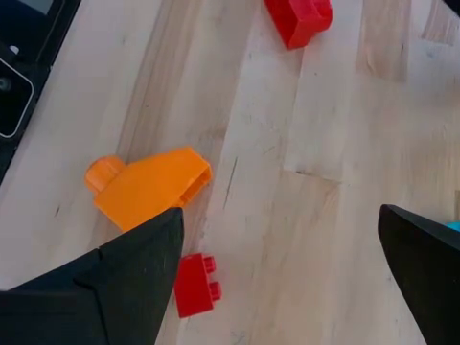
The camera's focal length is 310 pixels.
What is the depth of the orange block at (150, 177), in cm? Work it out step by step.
Real size ≈ 6.7 cm
Endpoints: (95, 202), (200, 156)
Apparent size = sqrt((200 - 95)^2 + (202 - 156)^2) = 115 px
Depth = focal length * real size / apparent size = 310 * 6.7 / 115 = 18.1 cm
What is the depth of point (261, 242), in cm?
21.5
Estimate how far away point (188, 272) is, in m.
0.177
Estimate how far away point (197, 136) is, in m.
0.232
